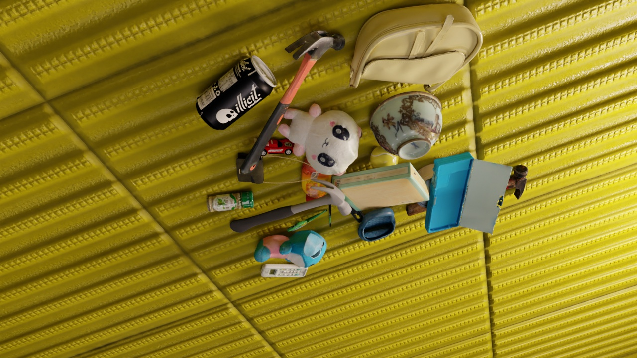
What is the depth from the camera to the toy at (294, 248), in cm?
121.4
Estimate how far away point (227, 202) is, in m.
1.066
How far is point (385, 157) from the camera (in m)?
1.032
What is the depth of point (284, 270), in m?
1.313
